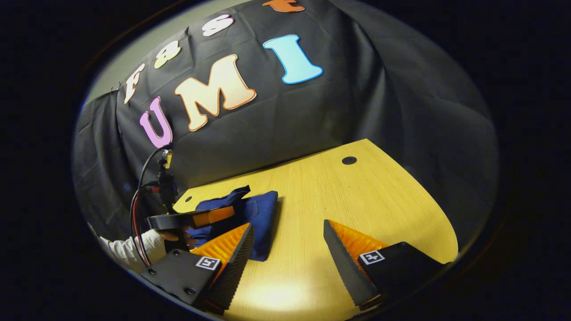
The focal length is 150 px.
Input: Guess how far the point seen at x=261, y=214 is from the lens.
Output: Approximately 35.2 centimetres.
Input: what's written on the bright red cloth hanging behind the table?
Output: the cloth behind the table is black, not red, and the letters on it spell fast umi.
Input: Find the distance between the spot at pixel x=343, y=196 and the camera.
Output: Approximately 34.7 centimetres.
Input: Tell me how far into the scene the spot at pixel x=269, y=269 sits, measured from the camera.
Output: Approximately 22.8 centimetres.
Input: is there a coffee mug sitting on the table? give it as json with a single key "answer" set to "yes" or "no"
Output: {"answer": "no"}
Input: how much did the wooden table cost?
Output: can't tell from the photo
Input: How much distance separates the camera from the spot at pixel x=346, y=72?
Output: Approximately 42.5 centimetres.
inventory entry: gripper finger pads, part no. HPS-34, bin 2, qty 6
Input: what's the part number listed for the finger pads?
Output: HPS-34
